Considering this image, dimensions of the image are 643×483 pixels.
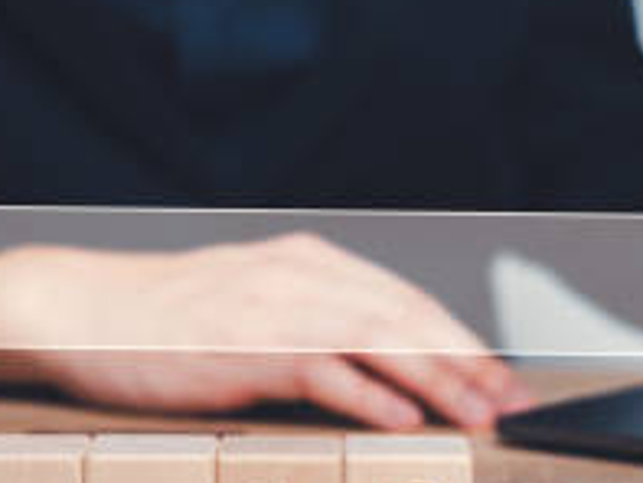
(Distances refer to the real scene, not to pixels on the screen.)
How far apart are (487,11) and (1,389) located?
47cm

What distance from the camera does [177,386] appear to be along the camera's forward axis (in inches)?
26.3

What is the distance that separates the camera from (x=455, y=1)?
0.99 meters

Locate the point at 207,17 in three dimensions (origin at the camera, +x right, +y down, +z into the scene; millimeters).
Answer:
(-77, -150, 993)

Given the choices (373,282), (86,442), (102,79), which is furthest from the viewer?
(102,79)

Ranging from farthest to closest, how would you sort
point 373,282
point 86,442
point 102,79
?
point 102,79
point 373,282
point 86,442

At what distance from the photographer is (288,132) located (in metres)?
0.98

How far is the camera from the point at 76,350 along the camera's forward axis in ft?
2.24

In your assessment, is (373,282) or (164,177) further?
(164,177)

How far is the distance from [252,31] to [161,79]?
2.8 inches

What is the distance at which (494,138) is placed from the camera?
1035 mm

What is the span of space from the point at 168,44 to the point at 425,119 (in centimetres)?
18

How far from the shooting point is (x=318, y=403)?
26.3 inches

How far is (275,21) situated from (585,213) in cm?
25

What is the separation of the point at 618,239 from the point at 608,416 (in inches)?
13.6

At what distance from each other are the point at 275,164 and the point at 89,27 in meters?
0.15

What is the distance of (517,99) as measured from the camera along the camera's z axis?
1069 millimetres

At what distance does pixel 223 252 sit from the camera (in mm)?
706

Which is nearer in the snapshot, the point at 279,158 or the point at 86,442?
the point at 86,442

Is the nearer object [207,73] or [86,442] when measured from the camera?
[86,442]

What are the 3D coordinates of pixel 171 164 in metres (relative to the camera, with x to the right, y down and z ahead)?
(-0.10, -0.05, 0.95)

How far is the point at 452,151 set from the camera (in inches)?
39.5

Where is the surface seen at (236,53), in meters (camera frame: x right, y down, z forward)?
(-0.06, -0.13, 1.00)
